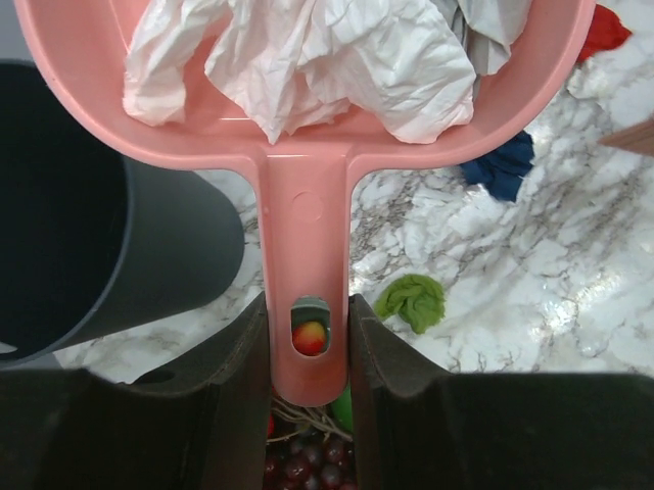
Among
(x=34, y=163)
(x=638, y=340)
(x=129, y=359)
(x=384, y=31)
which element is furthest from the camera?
(x=129, y=359)

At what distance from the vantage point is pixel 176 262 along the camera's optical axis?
0.987 ft

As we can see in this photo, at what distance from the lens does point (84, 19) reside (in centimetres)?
11.2

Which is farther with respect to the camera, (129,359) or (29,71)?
(129,359)

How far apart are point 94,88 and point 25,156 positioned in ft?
0.913

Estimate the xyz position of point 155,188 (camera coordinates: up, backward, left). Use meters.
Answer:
(0.041, -0.265, 0.116)

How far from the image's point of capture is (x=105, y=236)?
1.458 feet

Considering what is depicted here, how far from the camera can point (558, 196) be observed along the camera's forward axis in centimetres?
43.0

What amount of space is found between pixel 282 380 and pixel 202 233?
0.236 m

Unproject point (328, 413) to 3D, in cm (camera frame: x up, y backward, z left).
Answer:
(-16.5, -40.0, 0.1)

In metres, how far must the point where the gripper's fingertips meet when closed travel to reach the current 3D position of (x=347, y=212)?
0.046

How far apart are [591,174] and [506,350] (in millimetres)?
212

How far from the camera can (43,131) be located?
31.1cm

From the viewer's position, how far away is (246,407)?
0.275 ft

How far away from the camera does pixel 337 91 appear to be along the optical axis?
0.380 ft

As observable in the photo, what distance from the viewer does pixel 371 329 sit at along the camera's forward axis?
0.336ft

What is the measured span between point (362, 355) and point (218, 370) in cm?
3.0

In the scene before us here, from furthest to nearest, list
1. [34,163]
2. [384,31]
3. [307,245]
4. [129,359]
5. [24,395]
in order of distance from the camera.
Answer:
[129,359] → [34,163] → [307,245] → [384,31] → [24,395]

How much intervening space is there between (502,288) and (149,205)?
1.170ft

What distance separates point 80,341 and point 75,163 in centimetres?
18.6

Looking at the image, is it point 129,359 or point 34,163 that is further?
point 129,359

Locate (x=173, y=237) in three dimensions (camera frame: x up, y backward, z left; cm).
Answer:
(0.9, -28.8, 11.3)

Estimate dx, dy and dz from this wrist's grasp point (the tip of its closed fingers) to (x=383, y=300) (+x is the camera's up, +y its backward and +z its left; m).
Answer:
(-0.035, -0.271, -0.063)

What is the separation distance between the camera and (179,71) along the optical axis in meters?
0.118

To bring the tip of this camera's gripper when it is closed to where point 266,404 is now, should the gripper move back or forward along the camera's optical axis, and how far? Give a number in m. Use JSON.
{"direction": "back", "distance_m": 0.041}

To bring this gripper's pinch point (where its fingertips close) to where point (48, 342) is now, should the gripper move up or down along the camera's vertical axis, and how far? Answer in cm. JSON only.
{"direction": "down", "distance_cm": 4.4}

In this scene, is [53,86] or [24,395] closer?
[24,395]
